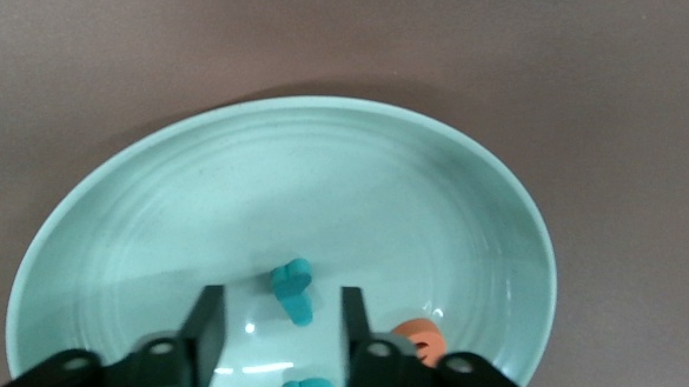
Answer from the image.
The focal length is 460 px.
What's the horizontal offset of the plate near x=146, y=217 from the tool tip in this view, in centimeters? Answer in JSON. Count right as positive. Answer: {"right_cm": -4.9}
